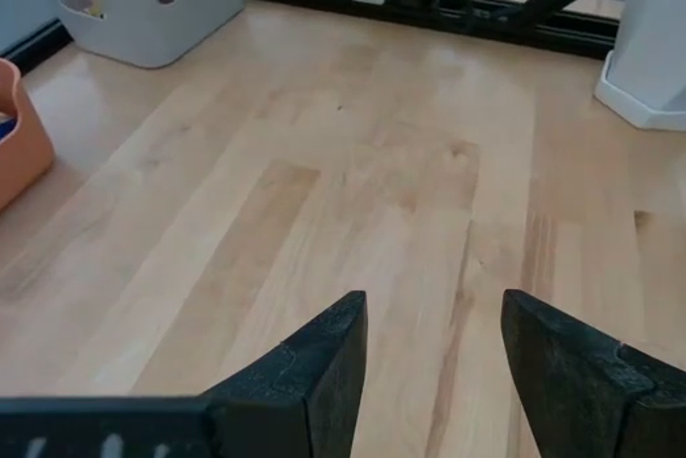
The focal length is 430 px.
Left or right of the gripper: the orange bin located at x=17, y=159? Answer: left
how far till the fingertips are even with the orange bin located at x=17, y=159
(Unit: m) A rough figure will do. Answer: approximately 0.24 metres
